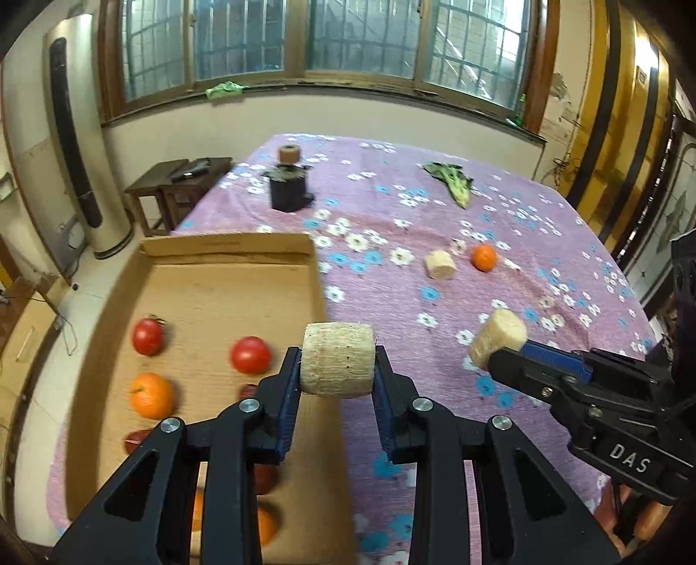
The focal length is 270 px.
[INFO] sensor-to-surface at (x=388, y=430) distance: 3 inches
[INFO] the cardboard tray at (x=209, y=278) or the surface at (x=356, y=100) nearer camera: The cardboard tray at (x=209, y=278)
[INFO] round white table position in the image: Not in frame
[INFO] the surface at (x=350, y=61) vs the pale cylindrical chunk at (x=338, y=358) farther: The surface at (x=350, y=61)
